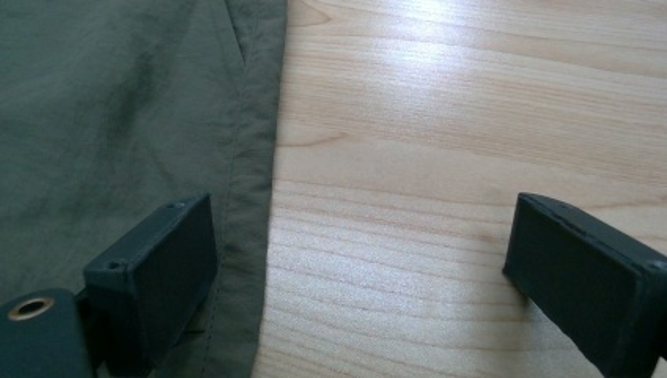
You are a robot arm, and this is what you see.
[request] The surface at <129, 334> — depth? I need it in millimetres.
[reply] Estimated at 60 millimetres.
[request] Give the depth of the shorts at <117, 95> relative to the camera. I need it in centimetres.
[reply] 12.8 centimetres from the camera.
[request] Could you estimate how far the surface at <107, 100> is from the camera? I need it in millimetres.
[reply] 117 millimetres from the camera.
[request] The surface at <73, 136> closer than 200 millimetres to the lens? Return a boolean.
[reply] True
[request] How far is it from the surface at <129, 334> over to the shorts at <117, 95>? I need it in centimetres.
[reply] It's about 10.1 centimetres.
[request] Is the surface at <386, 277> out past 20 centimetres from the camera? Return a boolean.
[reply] False
